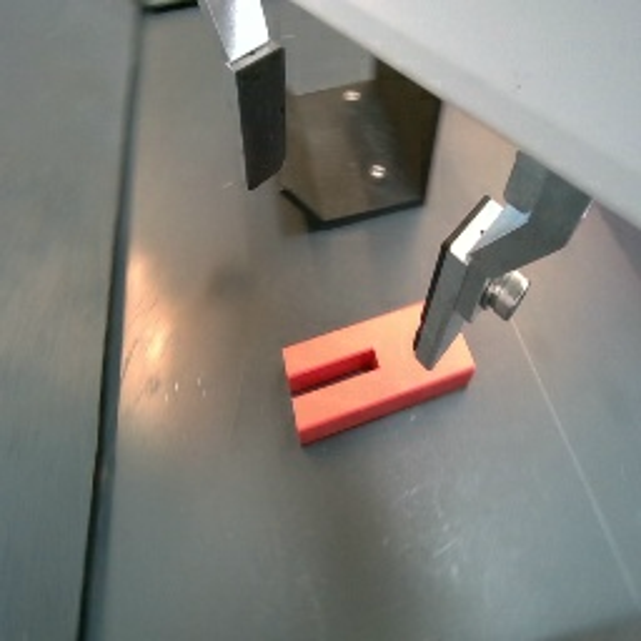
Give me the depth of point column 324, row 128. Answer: That's 32.1 centimeters.
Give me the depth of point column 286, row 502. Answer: That's 20.3 centimeters.
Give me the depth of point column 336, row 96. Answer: That's 33.9 centimeters.
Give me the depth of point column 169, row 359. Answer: That's 24.3 centimeters.
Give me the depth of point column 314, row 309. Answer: That's 25.4 centimeters.
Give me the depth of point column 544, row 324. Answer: That's 24.0 centimeters.
